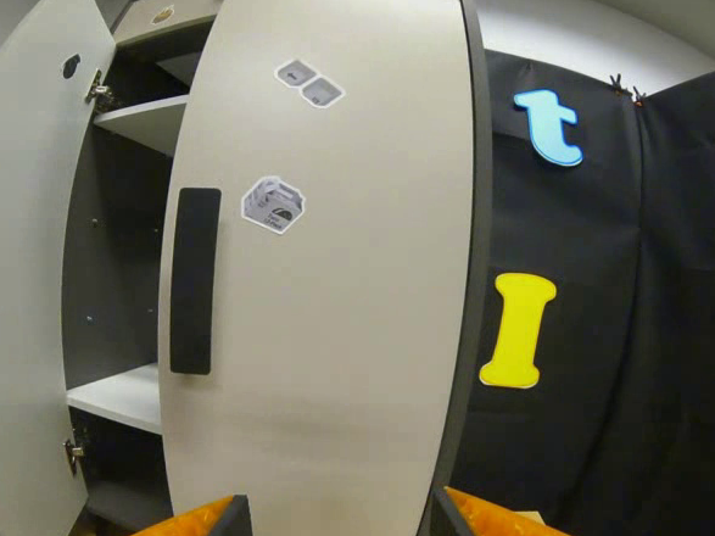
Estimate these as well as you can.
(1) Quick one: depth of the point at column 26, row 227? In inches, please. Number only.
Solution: 13.2
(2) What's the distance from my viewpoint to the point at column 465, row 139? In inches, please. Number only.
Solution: 12.9
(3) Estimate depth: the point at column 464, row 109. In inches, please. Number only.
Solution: 13.0
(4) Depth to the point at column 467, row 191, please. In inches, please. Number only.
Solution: 12.8
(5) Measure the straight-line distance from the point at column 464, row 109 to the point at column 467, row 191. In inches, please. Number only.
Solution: 3.7
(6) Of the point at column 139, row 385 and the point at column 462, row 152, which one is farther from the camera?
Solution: point at column 139, row 385
